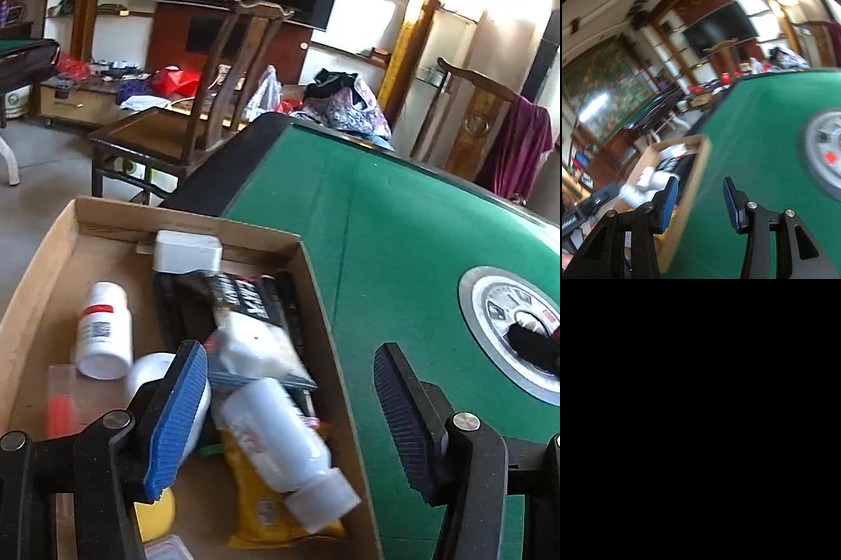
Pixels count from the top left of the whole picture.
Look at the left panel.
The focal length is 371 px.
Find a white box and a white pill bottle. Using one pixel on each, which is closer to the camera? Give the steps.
White box: pixel (189, 251), depth ≈ 26.4 cm
White pill bottle: pixel (103, 330), depth ≈ 18.8 cm
Compare the depths: 18.8 < 26.4
Closer to the camera: white pill bottle
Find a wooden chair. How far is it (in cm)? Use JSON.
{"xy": [197, 109], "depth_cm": 93.4}
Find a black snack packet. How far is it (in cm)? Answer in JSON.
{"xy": [233, 299], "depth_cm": 22.4}
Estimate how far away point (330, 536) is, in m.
0.150
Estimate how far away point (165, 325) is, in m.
0.239
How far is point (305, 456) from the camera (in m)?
0.148
